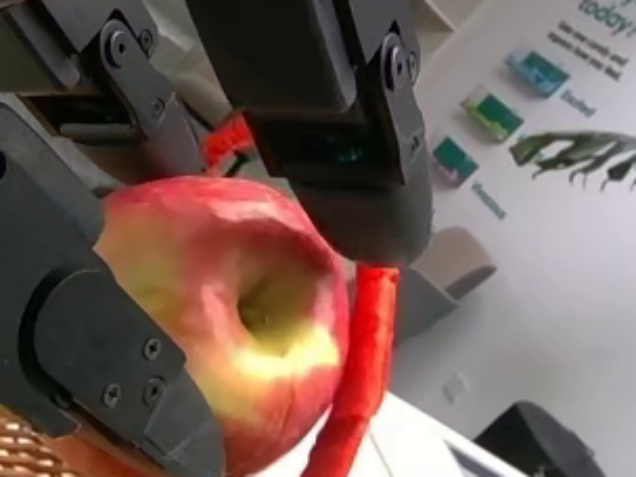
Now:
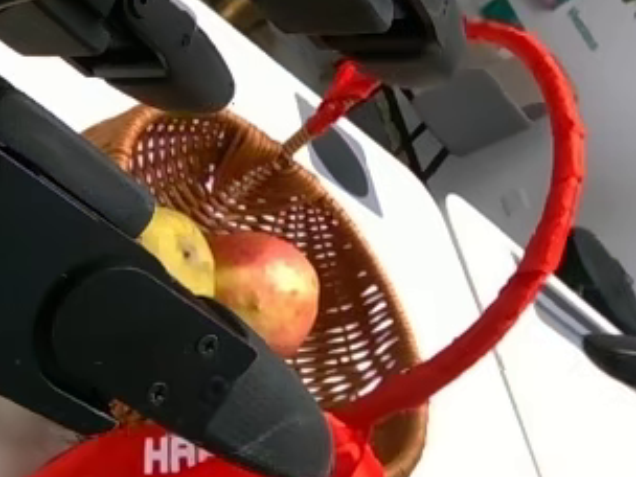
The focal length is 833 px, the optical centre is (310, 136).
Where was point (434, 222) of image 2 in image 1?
hidden
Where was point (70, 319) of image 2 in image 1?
on the gripper
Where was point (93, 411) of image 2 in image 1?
on the gripper
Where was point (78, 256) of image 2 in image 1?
on the gripper
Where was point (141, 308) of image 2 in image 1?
on the gripper
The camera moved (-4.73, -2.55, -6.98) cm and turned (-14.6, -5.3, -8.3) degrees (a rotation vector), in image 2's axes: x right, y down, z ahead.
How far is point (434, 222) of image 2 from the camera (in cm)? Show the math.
Same point in image 1: hidden, so can't triangulate
Estimated depth ≈ 78.4 cm
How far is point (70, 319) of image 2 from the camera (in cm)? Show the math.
Same point in image 1: it moves with the camera, so can't triangulate
Estimated depth ≈ 9.6 cm
